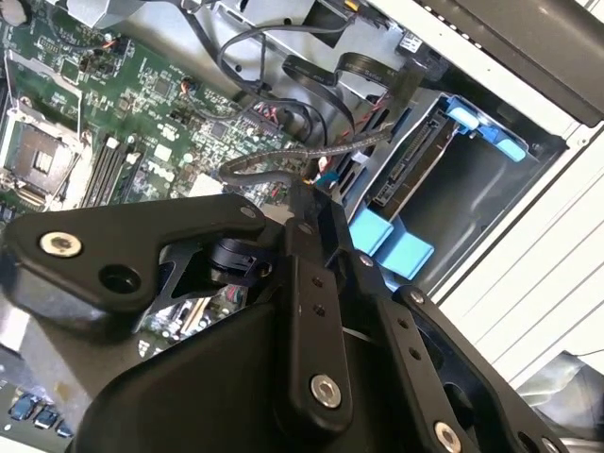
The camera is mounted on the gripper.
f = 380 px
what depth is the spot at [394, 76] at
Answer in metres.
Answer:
0.145 m
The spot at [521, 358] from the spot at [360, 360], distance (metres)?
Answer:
0.461 m
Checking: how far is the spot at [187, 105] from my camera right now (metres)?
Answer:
0.327 m
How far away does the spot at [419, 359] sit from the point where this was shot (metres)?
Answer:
0.086 m
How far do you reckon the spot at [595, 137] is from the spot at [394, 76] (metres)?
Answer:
0.116 m
